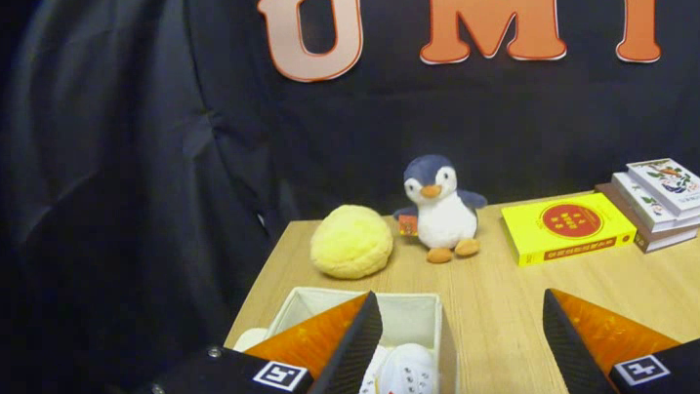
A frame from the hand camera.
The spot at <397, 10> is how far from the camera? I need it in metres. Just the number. 0.627
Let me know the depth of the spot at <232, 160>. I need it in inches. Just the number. 38.4
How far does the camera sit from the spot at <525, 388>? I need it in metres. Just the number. 0.298
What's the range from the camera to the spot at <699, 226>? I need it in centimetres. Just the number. 35.2
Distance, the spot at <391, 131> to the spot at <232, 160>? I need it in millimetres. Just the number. 519
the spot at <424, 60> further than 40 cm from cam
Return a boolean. true
